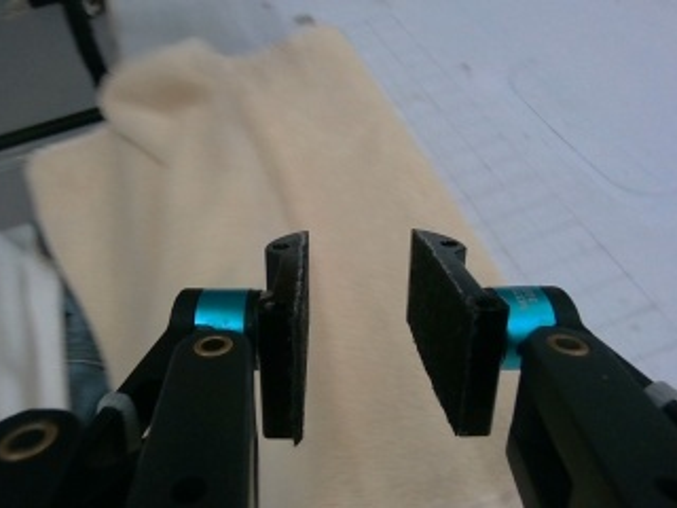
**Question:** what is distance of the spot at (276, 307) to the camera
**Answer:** 7.6 centimeters

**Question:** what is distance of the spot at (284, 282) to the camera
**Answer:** 8.4 centimeters

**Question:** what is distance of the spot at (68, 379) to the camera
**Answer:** 29.2 centimeters

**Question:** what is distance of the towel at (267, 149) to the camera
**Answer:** 32.0 centimeters

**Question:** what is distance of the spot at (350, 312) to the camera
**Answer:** 24.3 centimeters

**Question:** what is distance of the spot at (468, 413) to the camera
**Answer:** 8.0 centimeters

